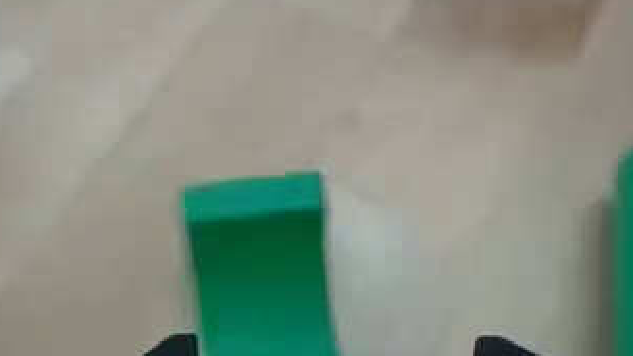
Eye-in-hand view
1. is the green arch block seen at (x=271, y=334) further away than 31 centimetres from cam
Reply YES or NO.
NO
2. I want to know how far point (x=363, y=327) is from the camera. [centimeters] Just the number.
15.5
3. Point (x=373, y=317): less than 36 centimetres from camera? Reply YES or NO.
YES
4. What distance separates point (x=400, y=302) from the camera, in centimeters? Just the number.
15.9
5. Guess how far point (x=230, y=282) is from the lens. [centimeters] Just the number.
13.7
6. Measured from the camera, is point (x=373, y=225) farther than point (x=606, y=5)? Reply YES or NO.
NO
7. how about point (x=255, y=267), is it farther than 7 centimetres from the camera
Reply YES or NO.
YES
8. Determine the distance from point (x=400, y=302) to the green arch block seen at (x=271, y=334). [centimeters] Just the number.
3.7
